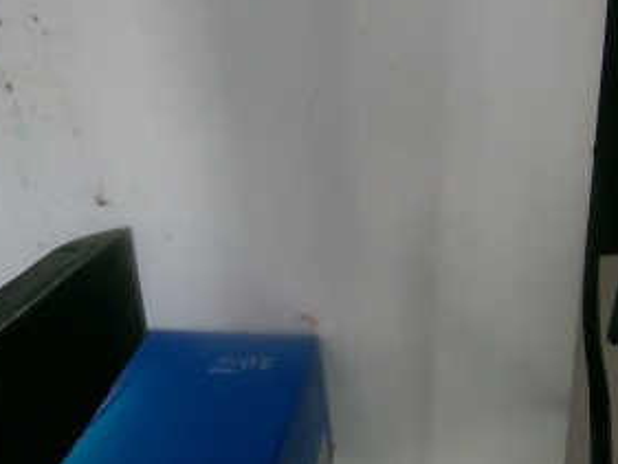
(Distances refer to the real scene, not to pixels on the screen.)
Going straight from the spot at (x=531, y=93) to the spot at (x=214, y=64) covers 147 millimeters.
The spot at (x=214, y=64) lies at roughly 232 millimeters from the camera.
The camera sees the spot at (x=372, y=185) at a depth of 238 millimeters.
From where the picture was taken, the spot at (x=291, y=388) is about 239 millimeters away.
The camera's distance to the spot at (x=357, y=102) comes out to 224 millimeters.
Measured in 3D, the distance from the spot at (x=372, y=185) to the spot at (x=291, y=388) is 109 millimeters.
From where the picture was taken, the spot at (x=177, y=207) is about 267 millimeters away.
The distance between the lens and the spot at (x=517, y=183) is 222 millimeters.
